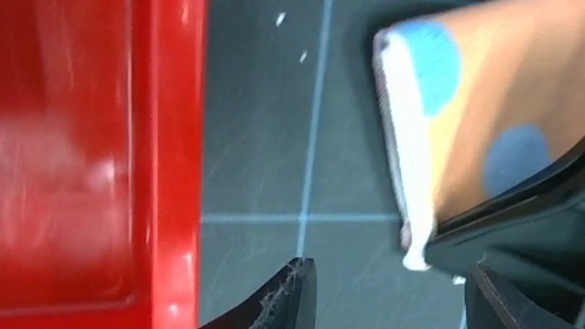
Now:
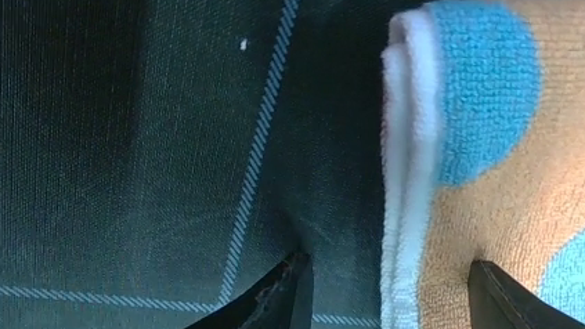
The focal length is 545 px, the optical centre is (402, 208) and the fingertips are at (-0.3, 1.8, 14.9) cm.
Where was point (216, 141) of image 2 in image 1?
[294, 112]
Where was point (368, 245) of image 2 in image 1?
[382, 162]
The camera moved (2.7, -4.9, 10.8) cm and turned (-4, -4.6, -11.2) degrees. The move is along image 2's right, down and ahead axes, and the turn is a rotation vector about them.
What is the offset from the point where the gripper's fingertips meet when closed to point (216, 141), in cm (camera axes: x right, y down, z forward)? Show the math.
In image 1: (294, 112)
Lens distortion: small
Corrected for the turn = (294, 112) rotated by (4, 4.6, 11.2) degrees = (362, 59)
Parallax in x = 362 − 216 = 146 px
Pixels from centre = 362 − 402 = -40 px
Depth = (focal length × move right − pixels from centre × move ahead) ÷ parallax = (545 × 2.7 − (-40) × 10.8) ÷ 146 = (1471.5 − (-432)) ÷ 146 = 1903.5 ÷ 146 = 13.0 cm
Right of the camera = (x − centre x) × depth ÷ focal length = (216 − 402) × 13.0 ÷ 545 = -4.4 cm
Down from the camera = (y − centre y) × depth ÷ focal length = (141 − 208) × 13.0 ÷ 545 = -1.6 cm
Offset = (right, down, depth) − fingertips = (-4.4, -1.6, 13.0) − (-0.3, 1.8, 14.9) = (-4.1, -3.4, -1.9) cm
Between the fingers? no
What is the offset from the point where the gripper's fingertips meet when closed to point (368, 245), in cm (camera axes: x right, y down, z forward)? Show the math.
In image 1: (382, 162)
Lens distortion: small
Corrected for the turn = (382, 162) rotated by (4, 4.6, 11.2) degrees = (439, 125)
Parallax in y = 125 − 245 = -120 px
Pixels from centre = 125 − 208 = -83 px
Depth = (focal length × move down − pixels from centre × move ahead) ÷ parallax = (545 × (-4.9) − (-83) × 10.8) ÷ (-120) = (-2670.5 − (-896.4)) ÷ (-120) = -1774.1 ÷ (-120) = 14.8 cm
Right of the camera = (x − centre x) × depth ÷ focal length = (368 − 402) × 14.8 ÷ 545 = -0.9 cm
Down from the camera = (y − centre y) × depth ÷ focal length = (245 − 208) × 14.8 ÷ 545 = 1.0 cm
Offset = (right, down, depth) − fingertips = (-0.9, 1.0, 14.8) − (-0.3, 1.8, 14.9) = (-0.6, -0.8, -0.1) cm
Between the fingers? maybe
